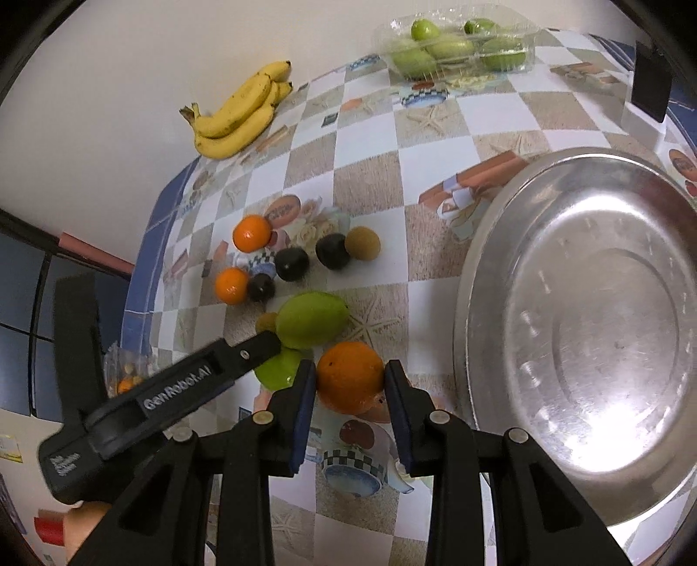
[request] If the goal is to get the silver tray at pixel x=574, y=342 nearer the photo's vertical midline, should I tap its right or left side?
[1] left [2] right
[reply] 2
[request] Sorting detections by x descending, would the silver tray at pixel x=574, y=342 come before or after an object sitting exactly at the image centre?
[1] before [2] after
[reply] 1
